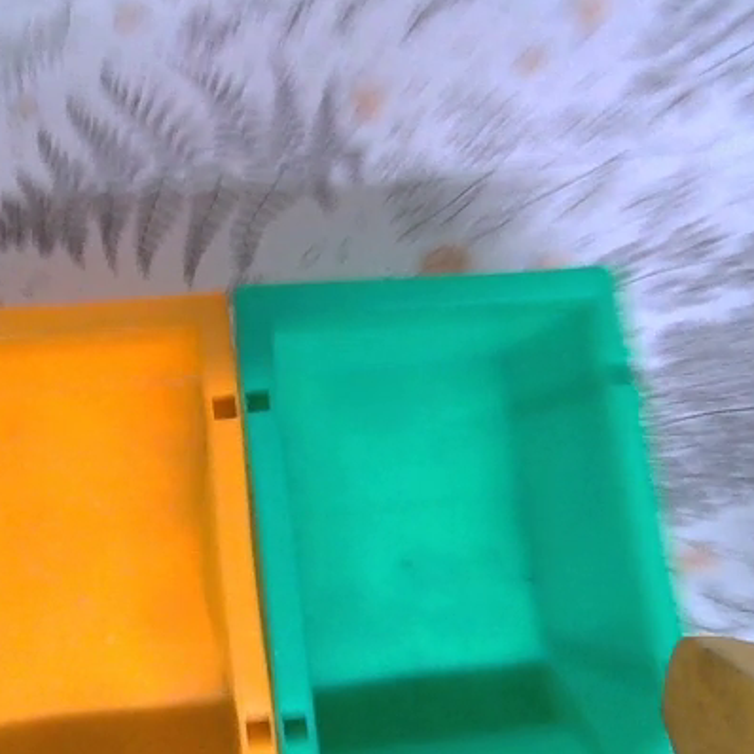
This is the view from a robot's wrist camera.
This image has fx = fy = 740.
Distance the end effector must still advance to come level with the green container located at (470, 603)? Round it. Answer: About 15 centimetres
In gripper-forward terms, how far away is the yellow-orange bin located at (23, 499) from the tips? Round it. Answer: About 16 centimetres
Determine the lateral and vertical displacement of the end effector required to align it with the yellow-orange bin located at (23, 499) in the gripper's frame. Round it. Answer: Left 10 centimetres; down 8 centimetres
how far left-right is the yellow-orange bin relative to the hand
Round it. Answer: Left 10 centimetres
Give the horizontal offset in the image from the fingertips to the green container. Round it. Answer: Right 7 centimetres
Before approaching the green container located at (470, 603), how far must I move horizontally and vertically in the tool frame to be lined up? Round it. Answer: Right 7 centimetres; down 12 centimetres
